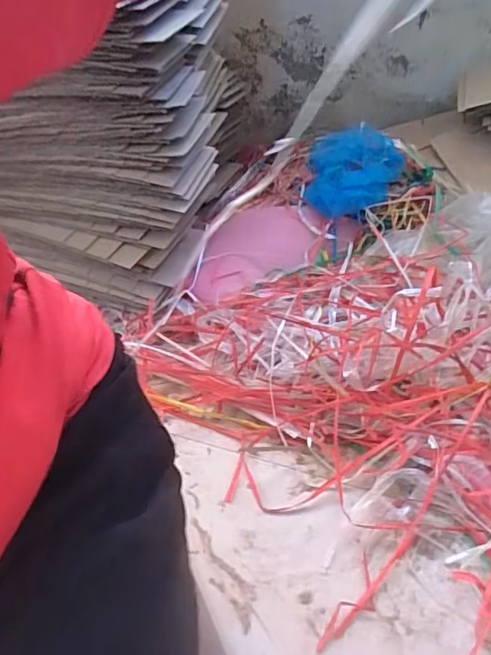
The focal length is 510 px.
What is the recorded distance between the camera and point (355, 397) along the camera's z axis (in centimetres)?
78.1

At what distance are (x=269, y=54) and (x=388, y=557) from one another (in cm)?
106.3

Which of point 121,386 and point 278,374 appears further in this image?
point 278,374

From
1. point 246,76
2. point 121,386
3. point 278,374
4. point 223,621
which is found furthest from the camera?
point 246,76

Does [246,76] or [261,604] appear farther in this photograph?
[246,76]

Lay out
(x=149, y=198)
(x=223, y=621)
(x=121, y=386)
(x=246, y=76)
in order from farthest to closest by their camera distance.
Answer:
(x=246, y=76)
(x=149, y=198)
(x=223, y=621)
(x=121, y=386)

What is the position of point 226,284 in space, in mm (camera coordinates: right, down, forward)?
(-36, -84, 987)

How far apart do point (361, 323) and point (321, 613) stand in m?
0.43

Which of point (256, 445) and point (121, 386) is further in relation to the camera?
point (256, 445)

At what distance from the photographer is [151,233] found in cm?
95.4

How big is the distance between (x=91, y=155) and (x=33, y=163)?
4.61 inches

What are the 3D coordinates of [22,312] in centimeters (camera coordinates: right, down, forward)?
(-13.8, -0.9, 31.6)

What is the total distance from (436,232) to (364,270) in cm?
15.6

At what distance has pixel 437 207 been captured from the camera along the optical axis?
0.97 m

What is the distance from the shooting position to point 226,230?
106.9 cm

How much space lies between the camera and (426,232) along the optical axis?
0.94 meters

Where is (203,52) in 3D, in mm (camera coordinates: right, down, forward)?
(-76, -499, 926)

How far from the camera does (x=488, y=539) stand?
2.153ft

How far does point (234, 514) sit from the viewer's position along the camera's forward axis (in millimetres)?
749

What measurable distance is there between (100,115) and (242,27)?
18.34 inches

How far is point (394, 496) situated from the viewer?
2.392 feet

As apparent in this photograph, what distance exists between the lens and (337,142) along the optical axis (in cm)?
107.2

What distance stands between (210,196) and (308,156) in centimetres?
25.0
